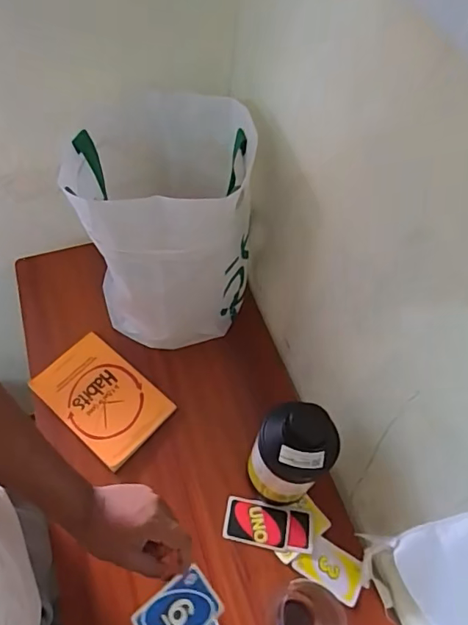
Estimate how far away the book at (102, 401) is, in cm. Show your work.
Opposite edges: (60, 355), (146, 440)
Physical size ≈ 18.9 cm
Apparent size = √((146 - 60)² + (440 - 355)²) = 121 px
Focal length ≈ 490 px
Distance from the camera = focal length · physical size / apparent size = 490 · 18.9 / 121 = 76.5 cm
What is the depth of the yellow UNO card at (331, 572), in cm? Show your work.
Opposite edges: (297, 555), (358, 598)
Physical size ≈ 9.8 cm
Apparent size = √((358 - 297)² + (598 - 555)²) = 75 px
Distance from the camera = focal length · physical size / apparent size = 490 · 9.8 / 75 = 64.0 cm
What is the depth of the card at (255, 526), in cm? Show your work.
Opposite edges: (224, 518), (286, 530)
Physical size ≈ 8.8 cm
Apparent size = √((286 - 224)² + (530 - 518)²) = 63 px
Distance from the camera = focal length · physical size / apparent size = 490 · 8.8 / 63 = 68.4 cm
